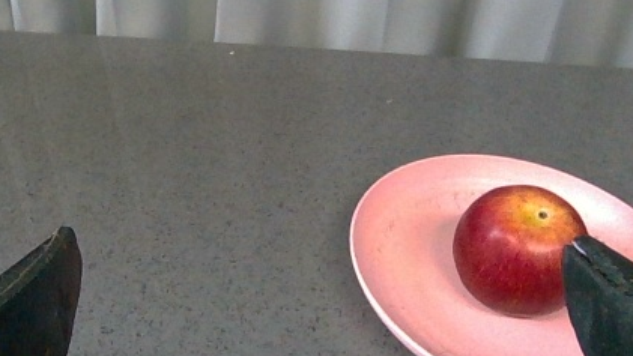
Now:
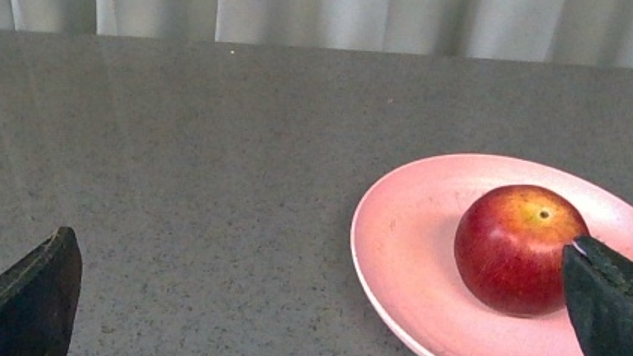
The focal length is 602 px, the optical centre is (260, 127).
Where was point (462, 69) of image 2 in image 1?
[461, 70]
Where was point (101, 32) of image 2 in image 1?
[100, 33]
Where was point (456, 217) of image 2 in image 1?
[455, 217]
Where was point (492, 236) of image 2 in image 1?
[491, 237]
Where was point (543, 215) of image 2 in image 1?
[542, 216]
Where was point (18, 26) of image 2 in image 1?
[18, 27]
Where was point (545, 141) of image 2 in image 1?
[544, 142]
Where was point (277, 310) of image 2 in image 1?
[276, 310]
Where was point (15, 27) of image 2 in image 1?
[15, 28]
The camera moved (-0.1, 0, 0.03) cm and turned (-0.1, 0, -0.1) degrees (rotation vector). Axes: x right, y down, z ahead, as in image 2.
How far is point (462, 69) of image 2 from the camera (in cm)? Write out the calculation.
Match in image 1: (461, 70)
Lens distortion: small
With the camera's turn undone = (461, 70) rotated by (0.1, 0, 0.1) degrees = (461, 69)
Parallax in x = 461 − 462 = -1 px, too small to triangulate
Depth ≈ 69.8 cm
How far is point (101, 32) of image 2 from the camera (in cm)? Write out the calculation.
Match in image 1: (100, 33)
Lens distortion: small
With the camera's turn undone = (100, 33) rotated by (0.1, 0, 0.1) degrees = (100, 32)
Parallax in x = 100 − 101 = -1 px, too small to triangulate
Depth ≈ 76.8 cm
